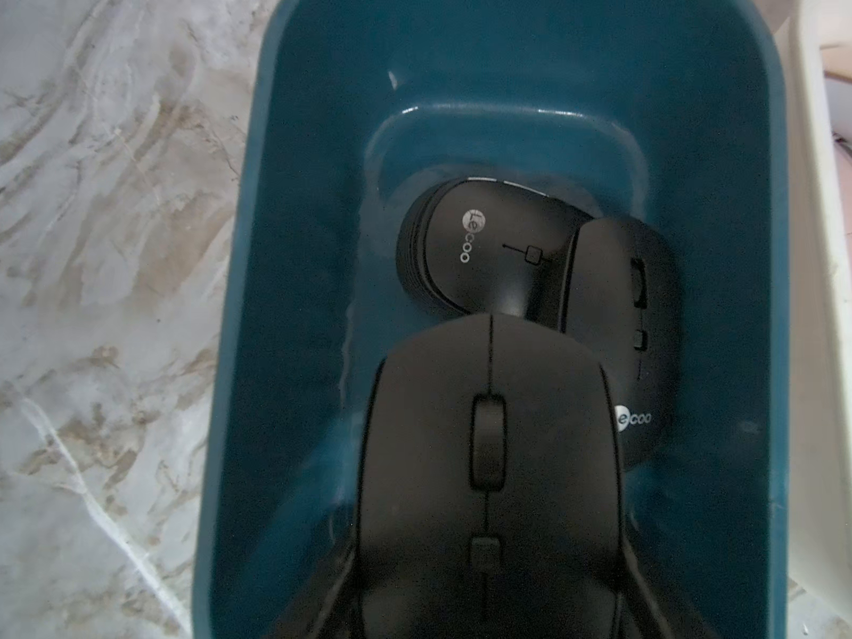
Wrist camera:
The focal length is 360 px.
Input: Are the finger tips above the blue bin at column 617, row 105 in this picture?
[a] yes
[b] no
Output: [b] no
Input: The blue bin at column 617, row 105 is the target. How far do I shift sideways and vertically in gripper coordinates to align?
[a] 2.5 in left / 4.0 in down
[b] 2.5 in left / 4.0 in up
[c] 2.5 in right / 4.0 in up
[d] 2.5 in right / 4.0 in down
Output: [c] 2.5 in right / 4.0 in up
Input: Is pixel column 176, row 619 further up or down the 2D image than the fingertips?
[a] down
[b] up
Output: [a] down
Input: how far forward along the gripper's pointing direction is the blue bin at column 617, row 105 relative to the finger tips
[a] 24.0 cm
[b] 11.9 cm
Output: [b] 11.9 cm
